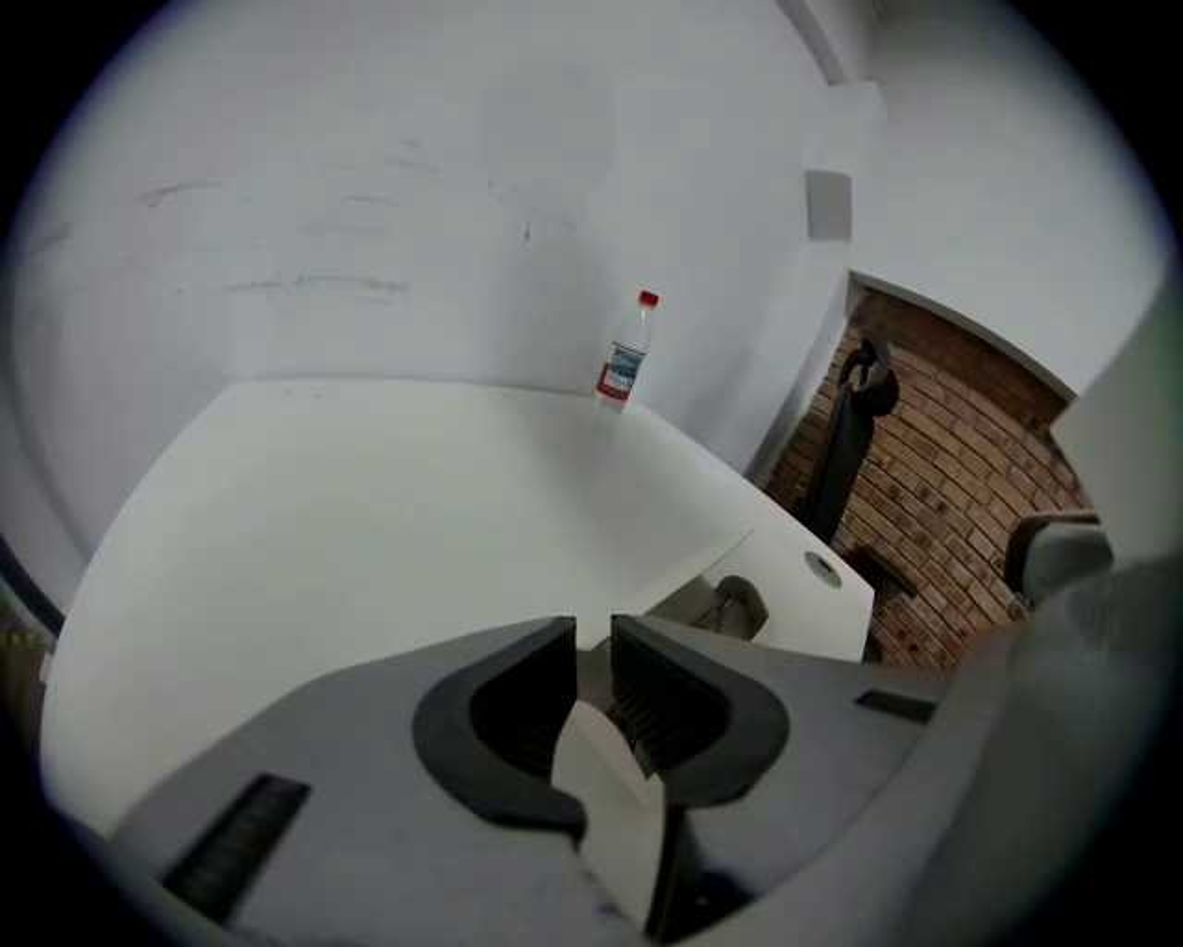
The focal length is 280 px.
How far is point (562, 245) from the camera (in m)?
0.384
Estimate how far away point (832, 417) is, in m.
0.438
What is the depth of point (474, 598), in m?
0.156
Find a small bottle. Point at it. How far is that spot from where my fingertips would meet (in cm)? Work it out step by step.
Where the fingertips would meet: at (613, 597), depth ≈ 11.0 cm
Small bottle: at (634, 333), depth ≈ 44.5 cm
Ahead = object depth - fingertip depth = 44.5 - 11.0 = 33.5 cm
Right of the fingertips ≈ 6.2 cm
Down from the fingertips ≈ -28.5 cm
Total distance = √(ahead² + right² + down²) = √(33.5² + 6.2² + (-28.5)²) = 44.4 cm
